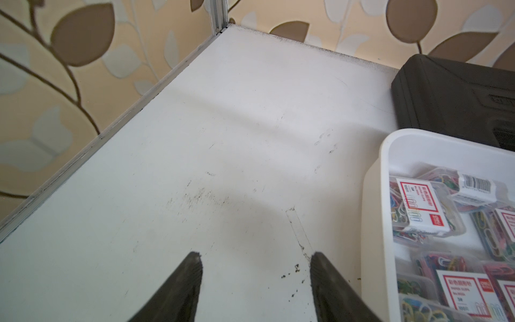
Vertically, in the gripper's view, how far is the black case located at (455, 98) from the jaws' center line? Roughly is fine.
0.05 m up
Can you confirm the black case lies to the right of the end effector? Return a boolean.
true
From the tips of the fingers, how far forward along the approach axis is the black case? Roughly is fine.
approx. 0.20 m
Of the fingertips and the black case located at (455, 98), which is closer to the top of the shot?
the black case located at (455, 98)
